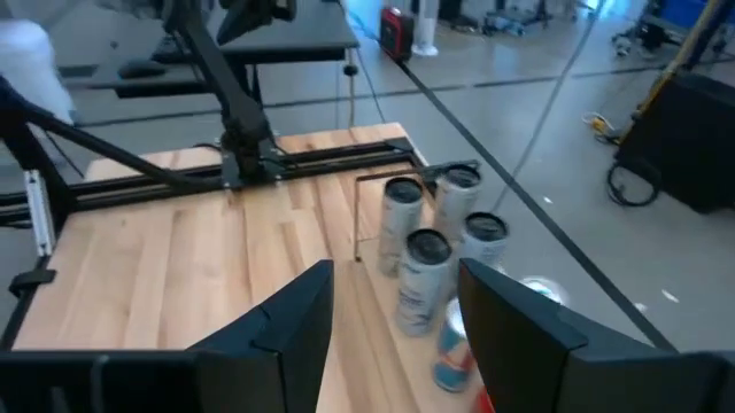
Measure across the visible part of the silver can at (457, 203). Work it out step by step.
Actual span ≈ 5.3 cm
Edge pixels: (436, 201), (473, 205)
Span in pixels = √((473 - 436)² + (205 - 201)²) = 37 px
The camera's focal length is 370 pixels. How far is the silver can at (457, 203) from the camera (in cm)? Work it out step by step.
Distance from the camera = focal length × actual span / span in pixels = 370 × 5.3 / 37 = 53.0 cm
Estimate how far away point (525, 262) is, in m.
1.752
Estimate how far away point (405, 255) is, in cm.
43.1
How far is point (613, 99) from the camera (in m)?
3.056
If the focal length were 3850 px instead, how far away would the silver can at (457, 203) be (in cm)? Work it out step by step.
Distance from the camera = focal length × actual span / span in pixels = 3850 × 5.3 / 37 = 551.5 cm
